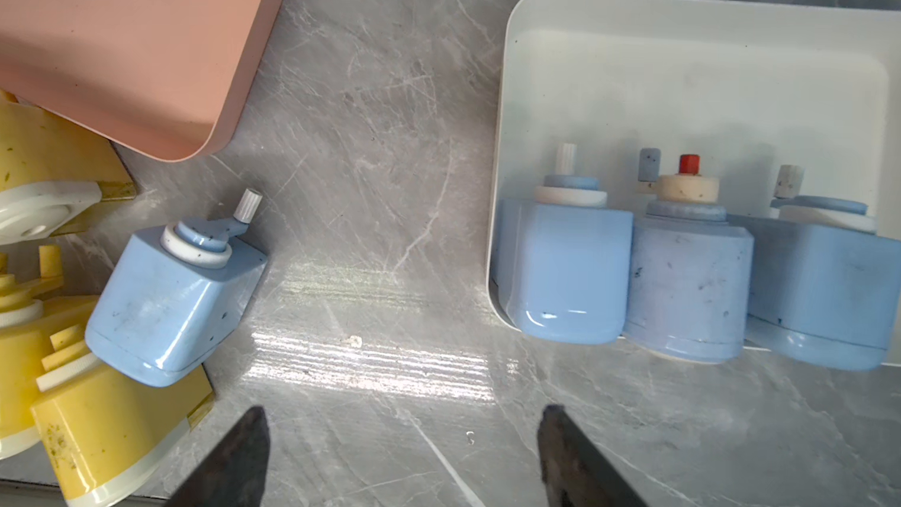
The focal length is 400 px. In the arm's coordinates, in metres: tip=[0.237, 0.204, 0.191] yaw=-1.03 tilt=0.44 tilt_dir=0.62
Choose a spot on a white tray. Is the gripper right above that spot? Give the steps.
White tray: at (849, 95)
Going straight down, the gripper lands at: (418, 274)
Offset right in the picture ~ 0.284 m
Offset up in the picture ~ 0.114 m
Picture right, in the arm's axes = (cos(yaw), sin(yaw)) = (cos(-1.03), sin(-1.03)) = (0.515, -0.857)
Picture up, in the arm's axes = (-sin(yaw), cos(yaw)) = (0.857, 0.515)
Move = offset right * picture right + offset up * picture up = 0.284 * (0.515, -0.857) + 0.114 * (0.857, 0.515) = (0.244, -0.185) m
New position = tip + move = (0.237, 0.204) + (0.244, -0.185) = (0.481, 0.019) m
Distance to move = sqrt(0.244**2 + (-0.185)**2) = 0.306 m
Lined up (within 0.02 m)? 0.306 >= 0.02, so no
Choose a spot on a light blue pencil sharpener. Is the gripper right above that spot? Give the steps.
Light blue pencil sharpener: at (829, 272)
Going straight down, the gripper lands at: (418, 274)
Offset right in the picture ~ 0.194 m
Offset up in the picture ~ 0.019 m
Picture right, in the arm's axes = (cos(yaw), sin(yaw)) = (cos(-1.03), sin(-1.03)) = (0.515, -0.857)
Picture up, in the arm's axes = (-sin(yaw), cos(yaw)) = (0.857, 0.515)
Move = offset right * picture right + offset up * picture up = 0.194 * (0.515, -0.857) + 0.019 * (0.857, 0.515) = (0.116, -0.156) m
New position = tip + move = (0.237, 0.204) + (0.116, -0.156) = (0.353, 0.048) m
Distance to move = sqrt(0.116**2 + (-0.156)**2) = 0.194 m
Lined up (within 0.02 m)? 0.194 >= 0.02, so no
